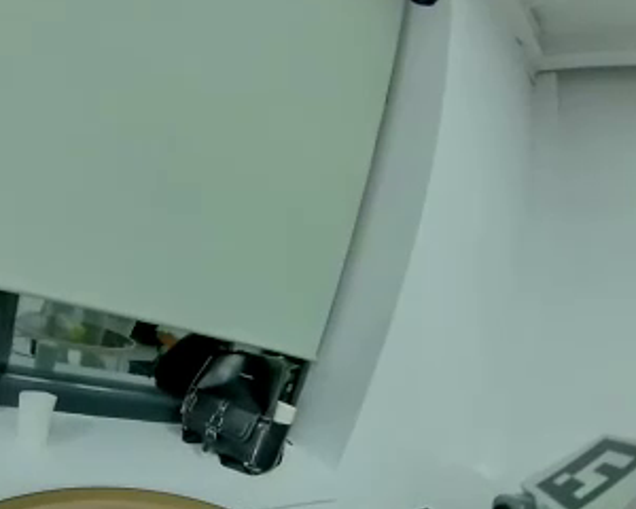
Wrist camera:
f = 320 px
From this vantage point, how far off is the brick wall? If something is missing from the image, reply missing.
missing
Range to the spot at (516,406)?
About 136.6 cm.
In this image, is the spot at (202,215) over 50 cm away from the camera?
Yes.
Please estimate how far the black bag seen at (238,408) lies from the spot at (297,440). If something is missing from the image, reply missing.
About 37.1 cm.
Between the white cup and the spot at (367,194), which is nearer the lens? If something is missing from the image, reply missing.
The white cup.
